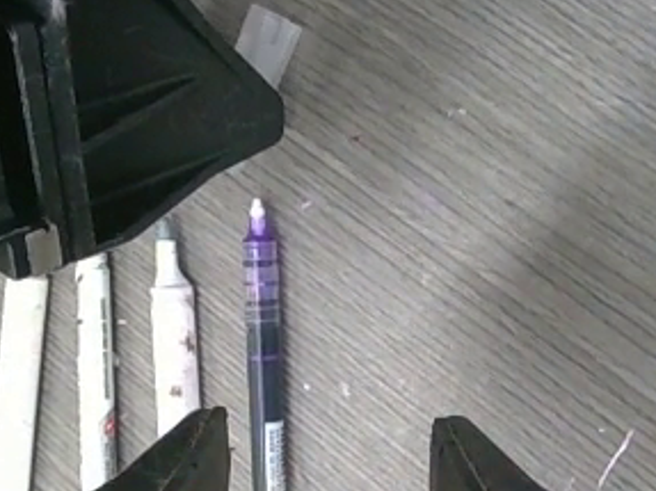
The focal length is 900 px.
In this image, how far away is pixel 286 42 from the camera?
248 mm

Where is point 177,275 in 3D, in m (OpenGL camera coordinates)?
(-0.043, -0.009, -0.261)

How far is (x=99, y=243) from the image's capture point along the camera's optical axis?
0.18 metres

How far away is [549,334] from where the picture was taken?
0.23 metres

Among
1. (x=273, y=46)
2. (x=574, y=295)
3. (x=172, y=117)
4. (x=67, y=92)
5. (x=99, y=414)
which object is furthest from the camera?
(x=99, y=414)

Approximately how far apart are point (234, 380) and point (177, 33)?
0.11 m

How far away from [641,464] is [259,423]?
10.3cm

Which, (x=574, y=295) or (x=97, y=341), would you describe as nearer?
(x=574, y=295)

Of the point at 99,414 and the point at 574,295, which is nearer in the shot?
the point at 574,295

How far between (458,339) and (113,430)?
11.2cm

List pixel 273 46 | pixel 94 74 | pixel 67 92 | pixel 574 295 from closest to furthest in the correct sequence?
pixel 67 92
pixel 94 74
pixel 574 295
pixel 273 46

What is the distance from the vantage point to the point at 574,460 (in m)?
0.23

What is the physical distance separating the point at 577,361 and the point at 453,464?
0.12 metres

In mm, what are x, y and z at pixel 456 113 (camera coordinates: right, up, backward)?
(33, 34, -235)

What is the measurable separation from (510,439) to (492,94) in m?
0.09

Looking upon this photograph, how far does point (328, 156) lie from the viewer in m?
0.25

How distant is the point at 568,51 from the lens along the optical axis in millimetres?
224

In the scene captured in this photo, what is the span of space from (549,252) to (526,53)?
1.96 inches

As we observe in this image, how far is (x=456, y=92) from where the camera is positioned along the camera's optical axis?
0.770 ft

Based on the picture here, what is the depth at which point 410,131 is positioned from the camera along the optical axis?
0.24 meters

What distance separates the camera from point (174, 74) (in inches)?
7.96

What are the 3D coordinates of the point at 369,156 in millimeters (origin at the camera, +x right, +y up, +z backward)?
(11, 23, -244)
